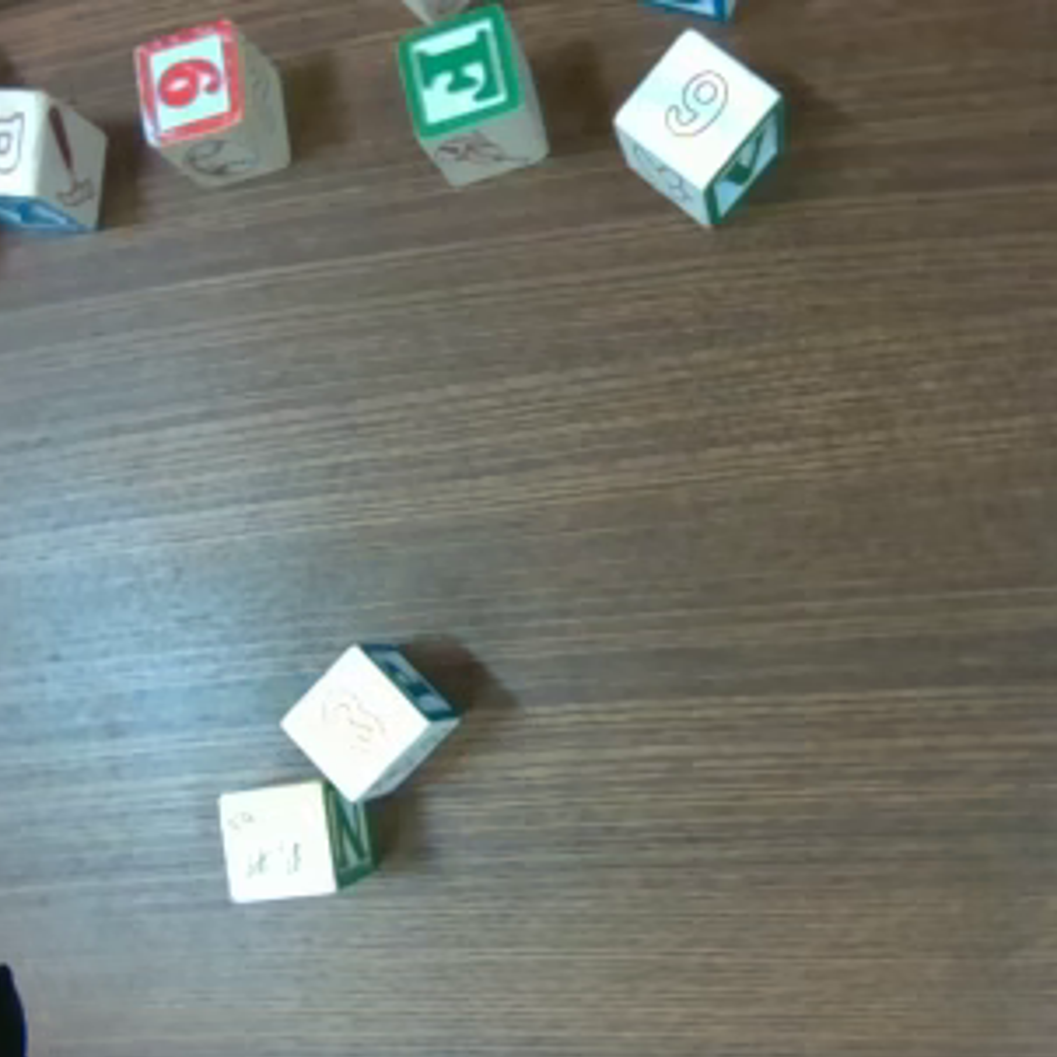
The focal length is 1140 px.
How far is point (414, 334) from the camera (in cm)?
32.6
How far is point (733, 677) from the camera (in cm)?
30.6
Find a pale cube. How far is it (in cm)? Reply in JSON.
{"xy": [33, 152], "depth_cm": 31.7}
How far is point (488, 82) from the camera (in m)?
0.291
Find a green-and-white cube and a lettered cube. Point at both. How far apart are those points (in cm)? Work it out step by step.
Green-and-white cube: at (295, 827), depth ≈ 29.7 cm
Lettered cube: at (467, 82), depth ≈ 29.2 cm
Offset in the image plane ≈ 19.8 cm
Depth offset = 29.7 - 29.2 = 0.5 cm
Distance = √(offset in the image plane² + depth offset²) = √(19.8² + 0.5²) = 19.8 cm
